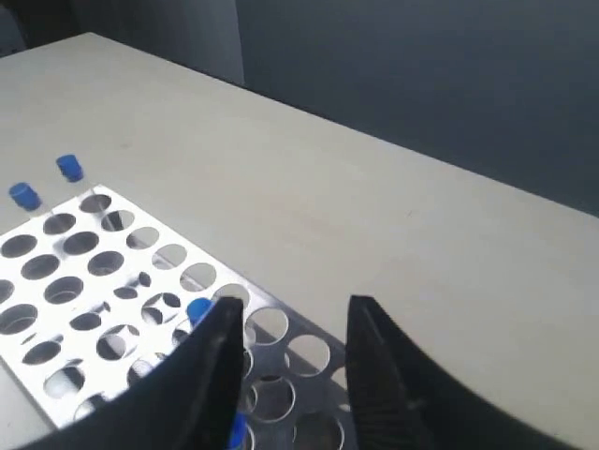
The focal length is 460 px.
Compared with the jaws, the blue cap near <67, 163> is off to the left.
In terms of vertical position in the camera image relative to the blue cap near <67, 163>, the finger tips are further down.
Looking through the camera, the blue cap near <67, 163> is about 11 inches away.
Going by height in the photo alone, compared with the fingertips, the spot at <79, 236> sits higher.
